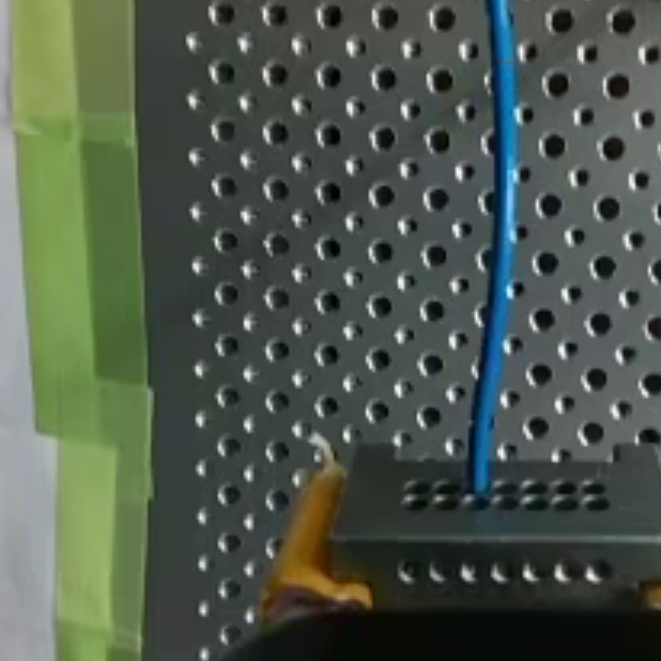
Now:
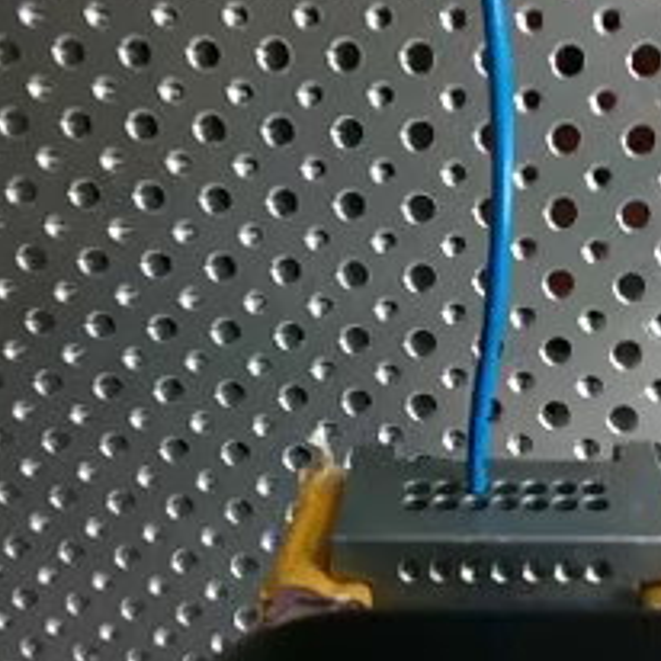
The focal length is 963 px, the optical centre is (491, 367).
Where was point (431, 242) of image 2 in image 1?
hidden
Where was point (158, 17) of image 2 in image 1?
[399, 337]
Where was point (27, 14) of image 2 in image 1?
[298, 326]
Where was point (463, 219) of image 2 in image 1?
hidden
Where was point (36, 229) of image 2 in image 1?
[285, 481]
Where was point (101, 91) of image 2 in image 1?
[348, 385]
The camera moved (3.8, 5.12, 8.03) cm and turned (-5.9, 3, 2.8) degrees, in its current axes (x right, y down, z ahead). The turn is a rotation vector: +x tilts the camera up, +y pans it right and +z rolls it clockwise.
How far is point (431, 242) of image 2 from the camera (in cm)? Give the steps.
Match in image 1: hidden, so can't triangulate
Depth by eye ≈ 27.4 cm
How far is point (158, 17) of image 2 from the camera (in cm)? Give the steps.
Match in image 1: (399, 337)
Lens distortion: small
Corrected for the turn = (399, 337) rotated by (5.9, -3, -2.8) degrees = (343, 242)
Disparity in y = 242 − 17 = 225 px
Pixels from centre = 242 − 367 = -125 px
Depth = (focal length × move down − pixels from centre × move ahead) ÷ disparity = (963 × 5.12 − (-125) × 8.03) ÷ 225 = (4930.56 − (-1003.75)) ÷ 225 = 5934.31 ÷ 225 = 26.4 cm
